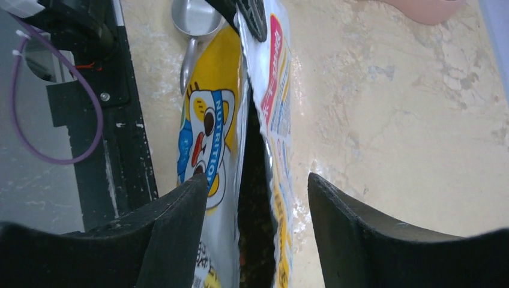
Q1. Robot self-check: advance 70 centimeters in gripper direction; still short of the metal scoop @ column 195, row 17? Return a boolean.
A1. False

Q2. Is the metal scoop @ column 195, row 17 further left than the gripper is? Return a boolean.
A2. True

